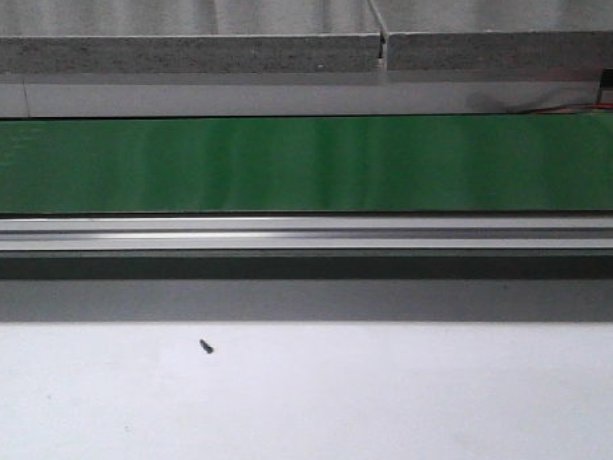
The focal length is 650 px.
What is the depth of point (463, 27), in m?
0.64
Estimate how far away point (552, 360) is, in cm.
34.6
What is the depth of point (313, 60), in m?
0.65
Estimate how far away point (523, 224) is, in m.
0.36
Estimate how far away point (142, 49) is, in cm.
64.9
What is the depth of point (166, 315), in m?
0.39
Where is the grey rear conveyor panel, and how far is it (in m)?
(113, 96), 0.689 m
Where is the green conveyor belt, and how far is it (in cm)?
(520, 161), 41.4 cm
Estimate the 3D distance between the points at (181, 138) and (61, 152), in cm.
8.1
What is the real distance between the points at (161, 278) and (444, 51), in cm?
37.1
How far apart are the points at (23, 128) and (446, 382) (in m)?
0.34
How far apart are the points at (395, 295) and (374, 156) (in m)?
0.09
